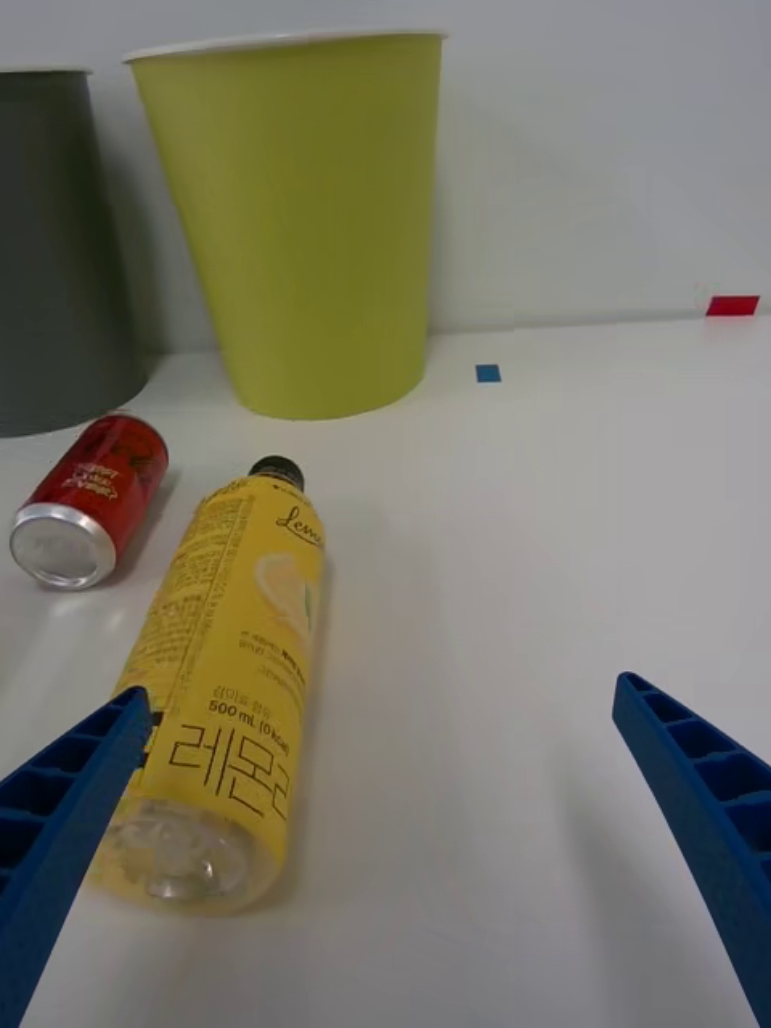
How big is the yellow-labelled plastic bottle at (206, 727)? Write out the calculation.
True span ≈ 16.2 cm
Edges: (182, 908), (240, 479)
Span in the image = √((240 - 182)² + (908 - 479)²) = 433 px
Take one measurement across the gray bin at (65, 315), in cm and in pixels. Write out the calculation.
True span ≈ 23.9 cm
Edges: (73, 71), (73, 423)
Span in the image = 423 - 71 = 352 px
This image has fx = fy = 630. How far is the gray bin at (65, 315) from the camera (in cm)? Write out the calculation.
Depth = focal length · true span / span in the image = 630 · 23.9 / 352 = 42.8 cm
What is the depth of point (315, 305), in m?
0.420
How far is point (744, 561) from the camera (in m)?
0.310
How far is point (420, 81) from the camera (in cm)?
37.0
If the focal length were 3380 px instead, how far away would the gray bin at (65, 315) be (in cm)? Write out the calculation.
Depth = focal length · true span / span in the image = 3380 · 23.9 / 352 = 229.5 cm
